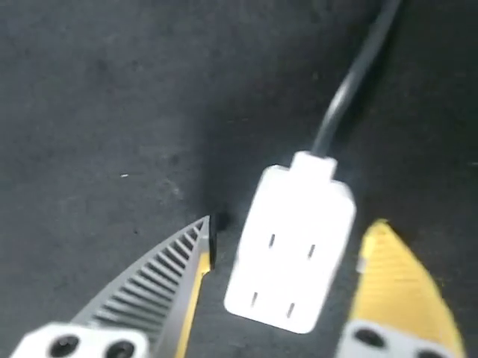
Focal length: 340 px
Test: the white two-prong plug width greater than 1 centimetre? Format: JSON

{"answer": true}

